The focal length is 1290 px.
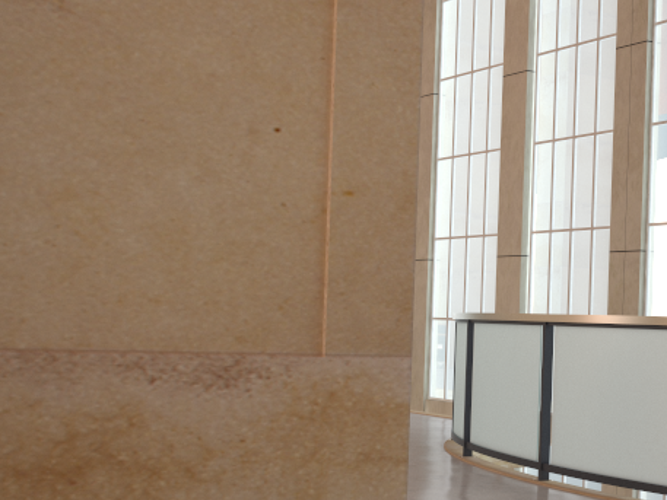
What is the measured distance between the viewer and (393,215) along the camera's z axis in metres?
7.14

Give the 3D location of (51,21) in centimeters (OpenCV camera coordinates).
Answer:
(-134, -109, 633)

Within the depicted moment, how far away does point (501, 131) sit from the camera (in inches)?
984

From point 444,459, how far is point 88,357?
9501 millimetres

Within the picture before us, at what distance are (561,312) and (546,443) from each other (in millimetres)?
10142

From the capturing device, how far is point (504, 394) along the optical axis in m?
14.3

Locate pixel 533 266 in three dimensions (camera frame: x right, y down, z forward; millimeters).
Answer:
(3755, 301, 24066)

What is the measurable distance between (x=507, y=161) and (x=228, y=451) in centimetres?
1873

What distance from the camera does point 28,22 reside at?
628 cm

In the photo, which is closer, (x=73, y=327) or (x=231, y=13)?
(x=73, y=327)

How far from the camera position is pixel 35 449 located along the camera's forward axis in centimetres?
619

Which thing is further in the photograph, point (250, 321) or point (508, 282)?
point (508, 282)

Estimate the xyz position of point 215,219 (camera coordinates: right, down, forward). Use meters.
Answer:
(-0.60, -0.15, 6.69)

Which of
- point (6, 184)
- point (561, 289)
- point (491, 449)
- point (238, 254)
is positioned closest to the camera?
point (6, 184)

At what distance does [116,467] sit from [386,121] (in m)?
2.36

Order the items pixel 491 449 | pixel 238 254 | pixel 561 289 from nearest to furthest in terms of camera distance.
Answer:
pixel 238 254 < pixel 491 449 < pixel 561 289

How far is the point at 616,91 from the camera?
22009 mm

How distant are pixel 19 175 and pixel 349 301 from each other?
6.07ft

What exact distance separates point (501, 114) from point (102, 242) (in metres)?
19.6

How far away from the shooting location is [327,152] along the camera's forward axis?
6996 mm

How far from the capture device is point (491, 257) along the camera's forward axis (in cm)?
2531

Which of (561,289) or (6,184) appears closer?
(6,184)

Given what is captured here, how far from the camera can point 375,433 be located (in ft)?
23.1
